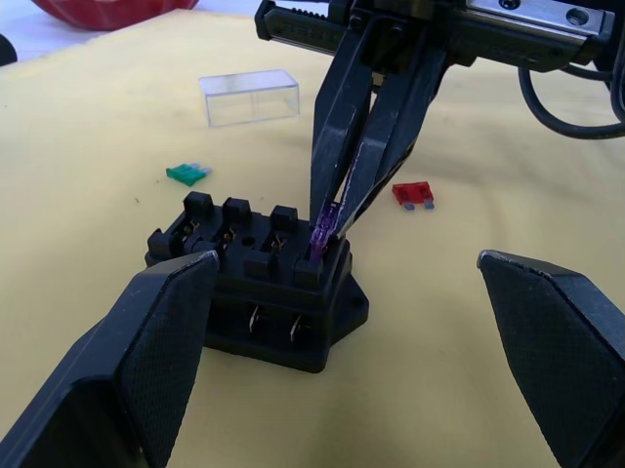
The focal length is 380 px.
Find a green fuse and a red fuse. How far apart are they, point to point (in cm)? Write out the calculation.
Green fuse: at (185, 174), depth ≈ 22.4 cm
Red fuse: at (412, 193), depth ≈ 20.8 cm
Gap in the image plane ≈ 13.0 cm
Depth gap = 22.4 - 20.8 = 1.6 cm
Straight-line distance = √(gap in the image plane² + depth gap²) = √(13.0² + 1.6²) = 13.1 cm
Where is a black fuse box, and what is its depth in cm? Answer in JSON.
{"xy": [260, 283], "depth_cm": 12.4}
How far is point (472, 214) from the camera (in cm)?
19.8
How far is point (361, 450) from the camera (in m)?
0.11
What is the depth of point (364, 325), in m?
0.14
